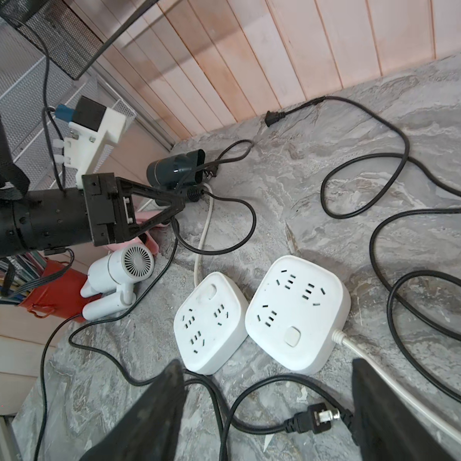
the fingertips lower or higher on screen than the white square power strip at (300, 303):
Lower.
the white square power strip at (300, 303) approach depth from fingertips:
14 centimeters.
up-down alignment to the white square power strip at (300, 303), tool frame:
Down by 10 centimeters.
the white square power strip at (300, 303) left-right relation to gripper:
Right.
